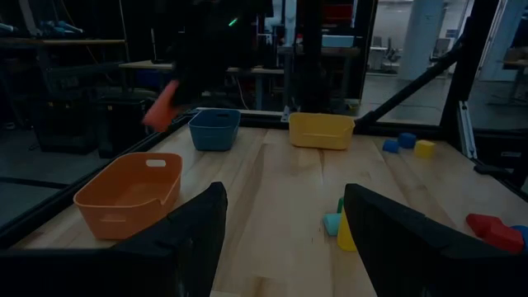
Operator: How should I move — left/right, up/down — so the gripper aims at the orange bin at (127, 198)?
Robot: Left by 226 mm / down by 154 mm
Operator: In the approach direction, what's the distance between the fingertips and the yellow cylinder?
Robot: Approximately 172 mm
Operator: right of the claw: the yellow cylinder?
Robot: Yep
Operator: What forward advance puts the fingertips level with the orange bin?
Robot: Approximately 265 mm
